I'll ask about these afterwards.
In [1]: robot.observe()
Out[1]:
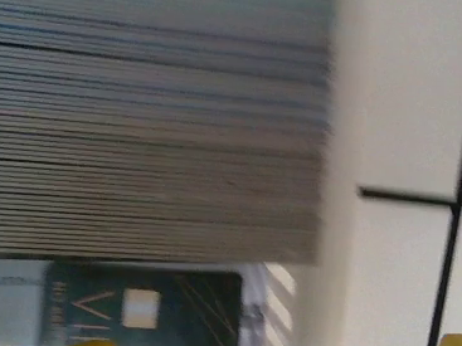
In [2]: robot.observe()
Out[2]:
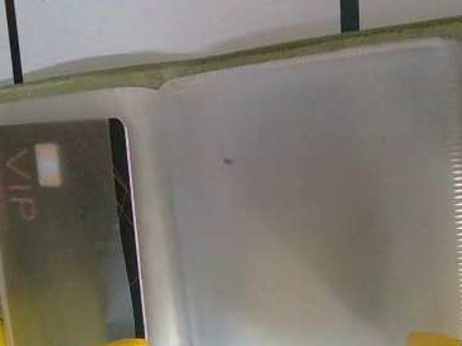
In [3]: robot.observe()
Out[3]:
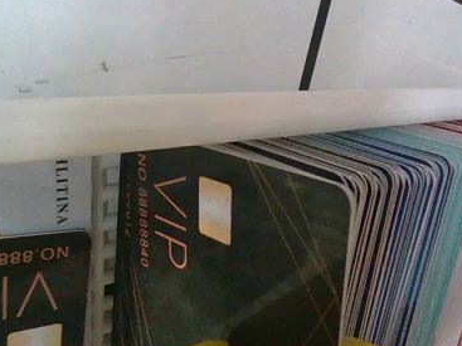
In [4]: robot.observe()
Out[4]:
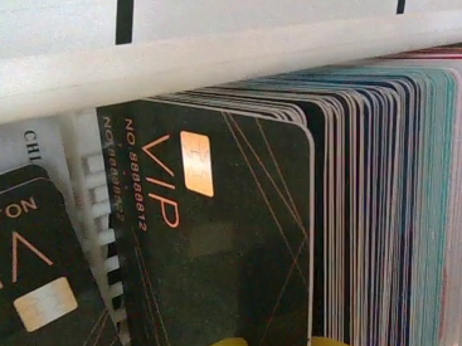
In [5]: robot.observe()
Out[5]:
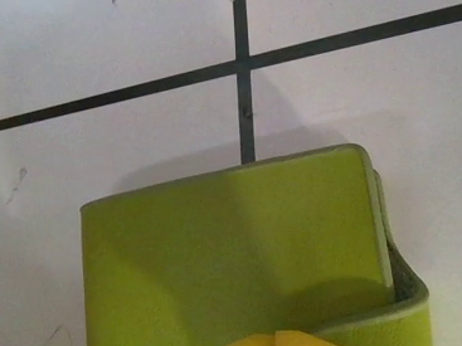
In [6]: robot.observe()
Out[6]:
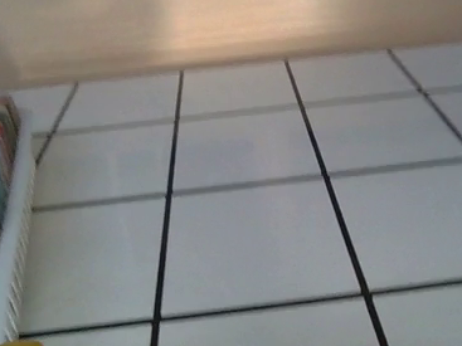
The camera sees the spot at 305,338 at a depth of 215 mm.
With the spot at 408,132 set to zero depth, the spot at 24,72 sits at 165 mm.
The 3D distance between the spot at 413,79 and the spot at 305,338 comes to 285 mm.
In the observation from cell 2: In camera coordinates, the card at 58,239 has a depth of 134 mm.
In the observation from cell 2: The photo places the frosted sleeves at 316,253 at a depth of 100 mm.
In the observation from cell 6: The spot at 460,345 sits 202 mm from the camera.
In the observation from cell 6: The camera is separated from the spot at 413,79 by 420 mm.
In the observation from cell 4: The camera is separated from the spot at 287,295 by 75 mm.
